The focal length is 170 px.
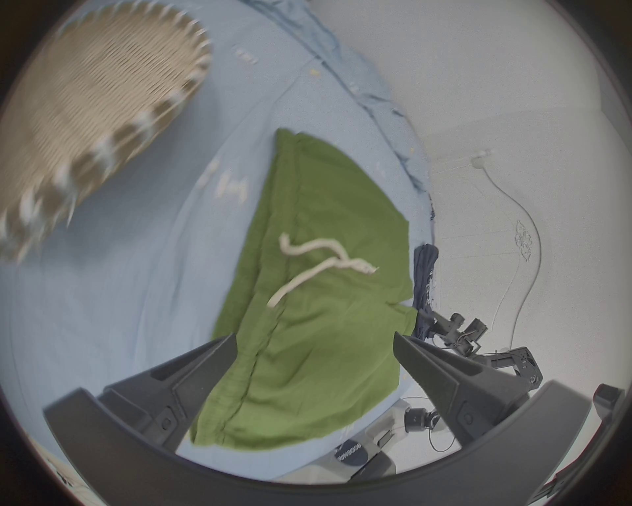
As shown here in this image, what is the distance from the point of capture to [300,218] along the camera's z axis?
18.4 centimetres

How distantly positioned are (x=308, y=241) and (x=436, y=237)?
1078mm

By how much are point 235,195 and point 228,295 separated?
96 millimetres

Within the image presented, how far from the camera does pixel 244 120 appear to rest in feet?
0.539

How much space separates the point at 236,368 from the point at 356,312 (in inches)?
7.41

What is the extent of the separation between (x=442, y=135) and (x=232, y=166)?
6.211ft

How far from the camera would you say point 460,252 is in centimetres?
80.1

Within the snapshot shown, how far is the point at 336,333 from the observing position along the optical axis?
8.76 inches

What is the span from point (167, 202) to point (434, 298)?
1.118m

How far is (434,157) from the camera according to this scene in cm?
116.4

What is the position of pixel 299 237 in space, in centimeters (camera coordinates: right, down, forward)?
(-1.7, -1.7, 18.1)

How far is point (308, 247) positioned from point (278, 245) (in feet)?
0.112

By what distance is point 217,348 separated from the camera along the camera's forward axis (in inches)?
2.66

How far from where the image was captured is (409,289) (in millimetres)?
488

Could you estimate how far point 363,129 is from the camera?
1.317 feet

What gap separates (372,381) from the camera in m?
0.297

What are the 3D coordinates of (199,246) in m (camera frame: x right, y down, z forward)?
(-0.100, -0.006, 0.130)

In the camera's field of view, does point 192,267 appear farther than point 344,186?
No

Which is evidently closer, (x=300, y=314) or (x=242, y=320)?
(x=242, y=320)

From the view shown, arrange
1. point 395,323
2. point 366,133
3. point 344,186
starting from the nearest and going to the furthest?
point 344,186
point 395,323
point 366,133

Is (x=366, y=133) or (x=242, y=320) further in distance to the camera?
(x=366, y=133)

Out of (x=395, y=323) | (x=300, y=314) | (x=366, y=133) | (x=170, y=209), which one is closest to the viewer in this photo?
(x=170, y=209)

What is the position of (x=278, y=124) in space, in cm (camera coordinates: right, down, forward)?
(-5.2, -18.0, 20.1)
